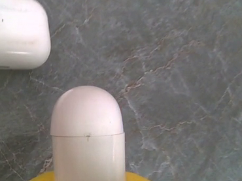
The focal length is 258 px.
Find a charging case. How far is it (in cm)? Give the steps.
Location: (88, 159)
Endpoints: (53, 163), (125, 157)
Apparent span = √((125 − 53)² + (163 − 157)²) = 72 px
True span ≈ 2.0 cm
Depth = focal length × true span / apparent span = 258 × 2.0 / 72 = 7.2 cm
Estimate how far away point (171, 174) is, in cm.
19.0
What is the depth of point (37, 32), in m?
0.15
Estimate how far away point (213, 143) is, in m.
0.23
